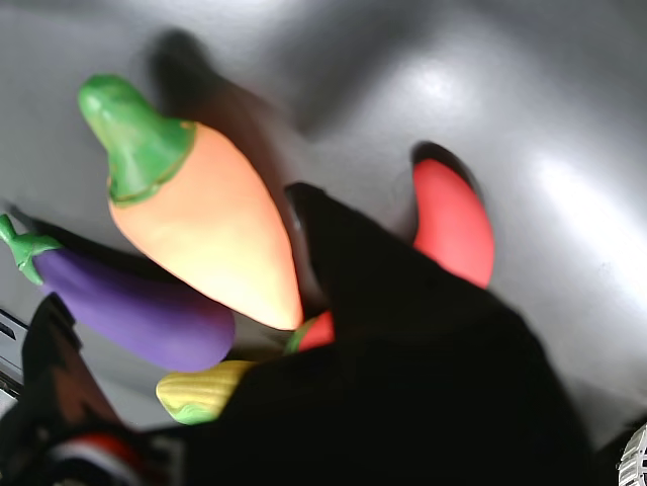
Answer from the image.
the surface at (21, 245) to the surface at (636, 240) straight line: 11.7 inches
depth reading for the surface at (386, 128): 5.3 inches
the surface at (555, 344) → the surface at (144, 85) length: 9.2 inches
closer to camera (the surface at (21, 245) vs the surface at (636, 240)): the surface at (636, 240)
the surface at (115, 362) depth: 11.3 inches
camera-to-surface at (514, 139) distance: 5.1 inches
